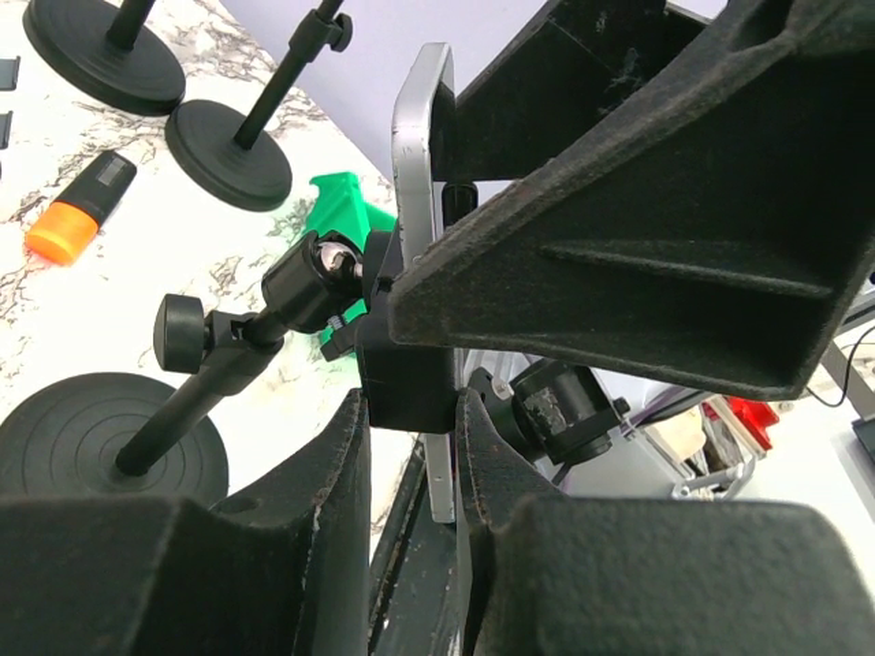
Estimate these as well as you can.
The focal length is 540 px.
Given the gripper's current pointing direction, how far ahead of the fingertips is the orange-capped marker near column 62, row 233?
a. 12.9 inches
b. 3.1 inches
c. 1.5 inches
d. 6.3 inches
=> d
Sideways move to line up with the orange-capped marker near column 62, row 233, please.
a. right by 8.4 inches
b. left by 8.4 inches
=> b
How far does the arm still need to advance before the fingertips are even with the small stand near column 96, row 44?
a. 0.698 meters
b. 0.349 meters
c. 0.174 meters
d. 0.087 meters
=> b
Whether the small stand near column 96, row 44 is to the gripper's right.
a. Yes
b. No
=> b
